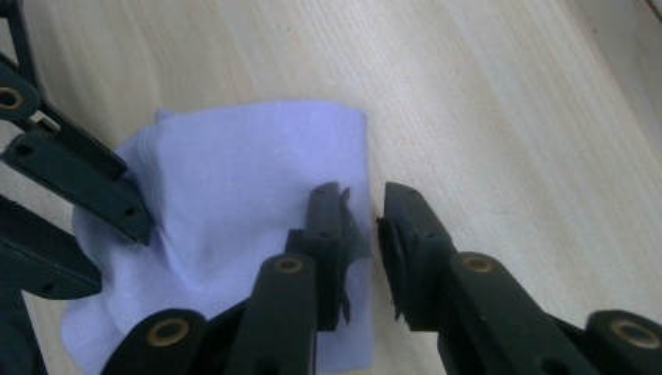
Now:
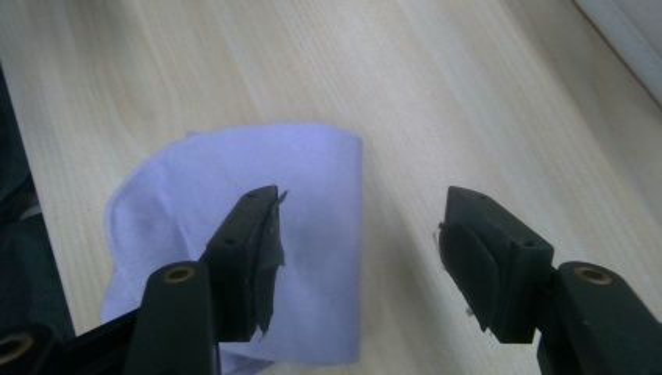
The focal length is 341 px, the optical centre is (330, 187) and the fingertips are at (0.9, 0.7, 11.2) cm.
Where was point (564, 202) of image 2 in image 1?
[600, 192]
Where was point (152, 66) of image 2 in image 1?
[123, 26]
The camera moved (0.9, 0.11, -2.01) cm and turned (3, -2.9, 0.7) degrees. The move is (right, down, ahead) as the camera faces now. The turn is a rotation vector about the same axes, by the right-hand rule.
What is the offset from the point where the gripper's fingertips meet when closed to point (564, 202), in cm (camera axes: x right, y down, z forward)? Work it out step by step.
Same point in image 1: (600, 192)
Lens distortion: small
Corrected for the turn = (600, 192) rotated by (-3, 2.9, -0.7) degrees = (630, 207)
Shift in x = 630 − 564 = 66 px
Pixels from centre = 630 − 330 = 300 px
Depth = (focal length × move right − pixels from centre × move ahead) ÷ shift = (341 × 0.9 − 300 × (-2.01)) ÷ 66 = (306.9 − (-603)) ÷ 66 = 909.9 ÷ 66 = 13.8 cm
Right of the camera = (x − centre x) × depth ÷ focal length = (564 − 330) × 13.8 ÷ 341 = 9.5 cm
Down from the camera = (y − centre y) × depth ÷ focal length = (202 − 187) × 13.8 ÷ 341 = 0.6 cm
Offset = (right, down, depth) − fingertips = (9.5, 0.6, 13.8) − (0.9, 0.7, 11.2) = (8.6, -0.1, 2.6) cm
Would the fingertips close on that exact spot? no
